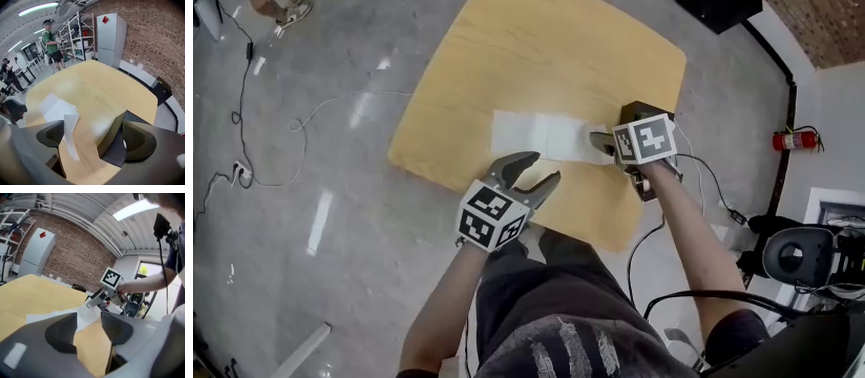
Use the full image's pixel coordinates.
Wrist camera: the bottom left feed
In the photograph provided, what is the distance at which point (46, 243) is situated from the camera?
0.793m

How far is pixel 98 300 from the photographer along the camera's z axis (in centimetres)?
23.5

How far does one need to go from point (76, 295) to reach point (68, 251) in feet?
5.846

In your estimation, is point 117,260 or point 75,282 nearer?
point 75,282

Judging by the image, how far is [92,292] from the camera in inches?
99.62

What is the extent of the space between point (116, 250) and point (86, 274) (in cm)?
164.7

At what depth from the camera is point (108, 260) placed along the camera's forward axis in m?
2.394

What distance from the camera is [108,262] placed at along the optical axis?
2429 mm

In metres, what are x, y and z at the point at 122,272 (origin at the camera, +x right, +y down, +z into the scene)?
(1.277, -0.546, 2.162)

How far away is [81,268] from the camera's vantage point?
1948 mm

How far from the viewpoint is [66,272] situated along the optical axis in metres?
1.757

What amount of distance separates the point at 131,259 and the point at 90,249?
1759mm

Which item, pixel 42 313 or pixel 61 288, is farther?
pixel 61 288

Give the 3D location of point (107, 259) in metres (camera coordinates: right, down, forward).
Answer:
(0.681, -1.215, 2.327)

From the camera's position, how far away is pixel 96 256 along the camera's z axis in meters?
2.079

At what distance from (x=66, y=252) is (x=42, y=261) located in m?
0.845

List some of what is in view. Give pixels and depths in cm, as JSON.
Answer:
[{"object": "tissue", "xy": [44, 316], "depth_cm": 12.5}]

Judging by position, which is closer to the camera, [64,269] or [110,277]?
[110,277]
